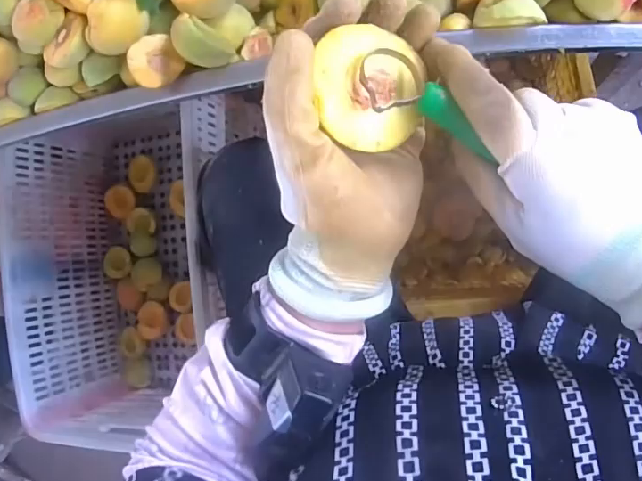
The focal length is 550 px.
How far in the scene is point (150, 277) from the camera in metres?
0.971

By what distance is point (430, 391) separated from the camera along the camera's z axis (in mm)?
291

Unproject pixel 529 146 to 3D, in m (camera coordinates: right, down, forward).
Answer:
(0.091, -0.042, 0.226)

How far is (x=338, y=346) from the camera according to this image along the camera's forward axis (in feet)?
0.949

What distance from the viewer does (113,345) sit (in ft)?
3.290

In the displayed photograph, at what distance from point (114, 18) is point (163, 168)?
0.594 m

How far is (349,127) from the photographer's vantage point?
0.259 metres

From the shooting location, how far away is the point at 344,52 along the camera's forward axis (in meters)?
0.249

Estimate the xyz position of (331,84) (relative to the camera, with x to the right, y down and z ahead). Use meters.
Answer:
(0.005, -0.074, 0.250)

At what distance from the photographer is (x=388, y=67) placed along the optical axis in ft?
0.859

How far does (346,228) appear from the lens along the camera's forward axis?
26.1 cm

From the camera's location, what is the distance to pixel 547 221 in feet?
0.761

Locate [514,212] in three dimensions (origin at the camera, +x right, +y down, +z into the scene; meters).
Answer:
(0.093, -0.014, 0.252)
